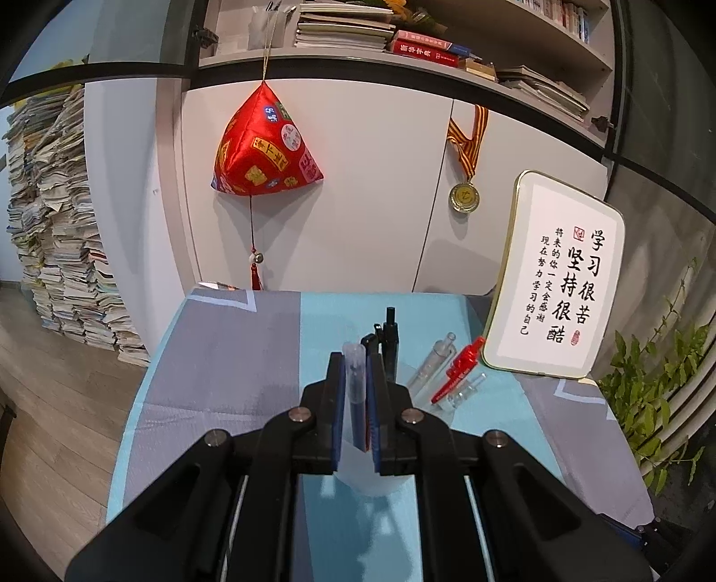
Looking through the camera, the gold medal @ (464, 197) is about 50.8 centimetres away.
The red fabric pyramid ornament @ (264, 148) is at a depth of 32.5 centimetres.
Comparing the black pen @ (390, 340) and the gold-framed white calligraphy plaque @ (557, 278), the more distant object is the gold-framed white calligraphy plaque.
